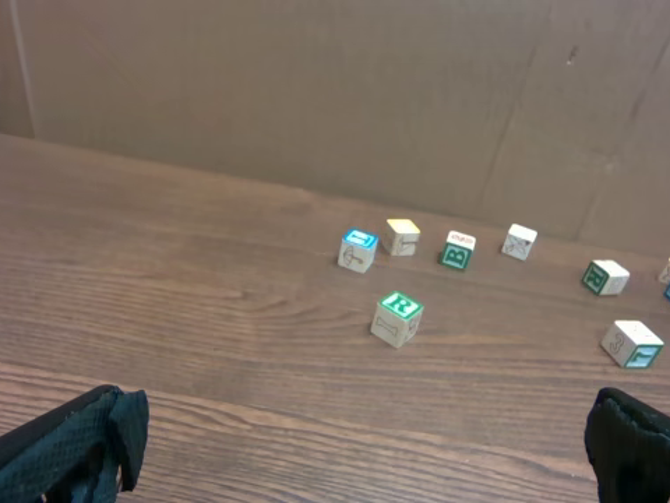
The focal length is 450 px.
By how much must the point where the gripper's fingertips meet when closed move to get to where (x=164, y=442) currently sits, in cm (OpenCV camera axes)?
(-10.2, 7.8, 17.3)

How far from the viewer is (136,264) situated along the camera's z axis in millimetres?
414

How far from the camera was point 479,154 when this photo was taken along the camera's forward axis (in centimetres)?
57.7

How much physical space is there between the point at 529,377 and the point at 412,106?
349 mm

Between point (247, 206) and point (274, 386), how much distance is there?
282 millimetres

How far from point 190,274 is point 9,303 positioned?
5.31 inches

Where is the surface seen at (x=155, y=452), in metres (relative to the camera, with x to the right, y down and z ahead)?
(-0.103, 0.115, 0.262)

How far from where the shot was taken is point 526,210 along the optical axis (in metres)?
0.607

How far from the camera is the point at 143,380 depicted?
0.998 feet

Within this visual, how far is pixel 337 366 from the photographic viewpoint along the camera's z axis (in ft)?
1.125

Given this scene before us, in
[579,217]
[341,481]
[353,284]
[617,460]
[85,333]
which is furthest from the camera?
[579,217]

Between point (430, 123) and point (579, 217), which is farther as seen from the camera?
point (579, 217)

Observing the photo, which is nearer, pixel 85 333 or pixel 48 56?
pixel 85 333

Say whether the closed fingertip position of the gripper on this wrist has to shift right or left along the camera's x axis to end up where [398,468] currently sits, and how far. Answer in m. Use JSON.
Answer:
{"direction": "right", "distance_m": 0.037}

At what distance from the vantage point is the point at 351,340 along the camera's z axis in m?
0.371

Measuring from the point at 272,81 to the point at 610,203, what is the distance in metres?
0.468

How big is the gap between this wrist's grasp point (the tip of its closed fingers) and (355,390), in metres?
0.239

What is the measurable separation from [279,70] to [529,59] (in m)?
0.297

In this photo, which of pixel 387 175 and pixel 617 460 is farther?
pixel 387 175

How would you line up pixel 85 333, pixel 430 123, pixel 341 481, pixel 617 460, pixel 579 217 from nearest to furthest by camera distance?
pixel 617 460 < pixel 341 481 < pixel 85 333 < pixel 430 123 < pixel 579 217

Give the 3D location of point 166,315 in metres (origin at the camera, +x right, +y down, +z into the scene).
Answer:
(-0.133, 0.050, 0.361)

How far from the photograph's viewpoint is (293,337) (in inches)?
14.31

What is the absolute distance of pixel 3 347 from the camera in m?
0.309

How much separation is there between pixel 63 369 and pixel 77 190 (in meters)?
0.283

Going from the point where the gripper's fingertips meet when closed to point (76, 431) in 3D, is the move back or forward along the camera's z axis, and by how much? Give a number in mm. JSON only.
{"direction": "back", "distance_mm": 17}

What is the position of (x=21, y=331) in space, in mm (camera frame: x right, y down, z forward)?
(-221, 57, 323)

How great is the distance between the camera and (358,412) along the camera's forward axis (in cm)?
30.8
